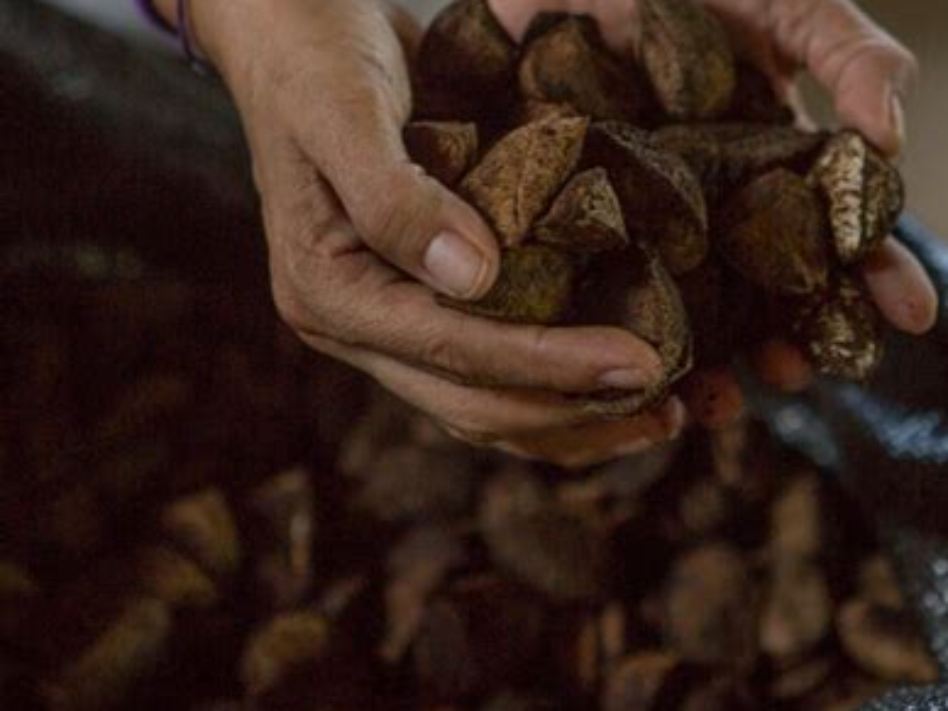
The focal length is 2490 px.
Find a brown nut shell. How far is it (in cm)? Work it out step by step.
Pixel: (638, 313)
Edges: (629, 250), (646, 406)
Span in pixels = sqrt((646 - 629)^2 + (406 - 250)^2) = 157 px
Physical span ≈ 4.4 cm
Depth = focal length * physical span / span in pixels = 2490 * 4.4 / 157 = 69.8 cm
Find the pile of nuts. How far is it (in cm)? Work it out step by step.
Pixel: (656, 189)
Edges: (416, 62), (875, 311)
Span in pixels = sqrt((875 - 416)^2 + (311 - 62)^2) = 522 px
Physical span ≈ 15.6 cm
Depth = focal length * physical span / span in pixels = 2490 * 15.6 / 522 = 74.4 cm
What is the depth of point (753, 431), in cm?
88.2
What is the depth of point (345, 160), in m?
0.712
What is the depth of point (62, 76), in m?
0.929
